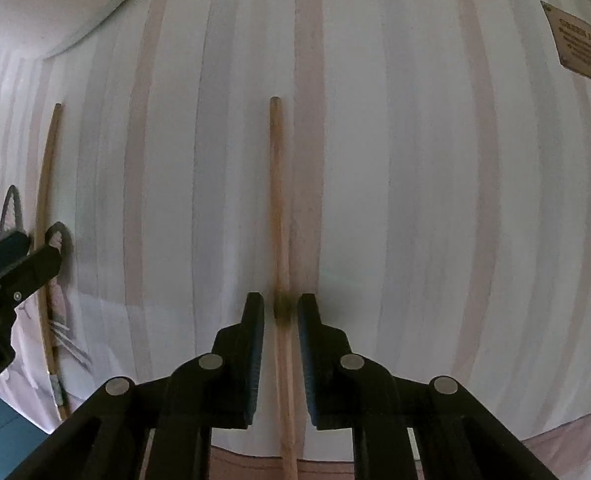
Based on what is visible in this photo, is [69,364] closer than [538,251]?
No

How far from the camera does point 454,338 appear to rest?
5.13 inches

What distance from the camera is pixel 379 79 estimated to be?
12.0cm

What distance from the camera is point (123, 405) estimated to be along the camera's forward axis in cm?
6.0

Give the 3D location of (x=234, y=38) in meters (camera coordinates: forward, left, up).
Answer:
(0.124, 0.029, 0.099)

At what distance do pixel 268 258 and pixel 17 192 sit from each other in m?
0.20

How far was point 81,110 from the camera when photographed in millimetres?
138

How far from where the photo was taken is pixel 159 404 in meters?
0.07

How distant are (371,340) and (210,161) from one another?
11.1 centimetres

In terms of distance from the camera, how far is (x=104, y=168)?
141 mm

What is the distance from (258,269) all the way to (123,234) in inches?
2.99

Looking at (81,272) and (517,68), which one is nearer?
(517,68)

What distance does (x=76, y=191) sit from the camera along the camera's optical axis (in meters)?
0.14

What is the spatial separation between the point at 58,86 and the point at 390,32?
0.21 metres

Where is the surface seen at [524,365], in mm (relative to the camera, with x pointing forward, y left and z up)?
(128, -133, -74)

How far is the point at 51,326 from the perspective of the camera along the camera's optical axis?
0.16m

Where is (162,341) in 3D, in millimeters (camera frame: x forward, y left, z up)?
(149, 71, -56)

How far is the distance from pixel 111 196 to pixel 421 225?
0.16m

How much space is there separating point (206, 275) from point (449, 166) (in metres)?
0.12

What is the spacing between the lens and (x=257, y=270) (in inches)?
5.35
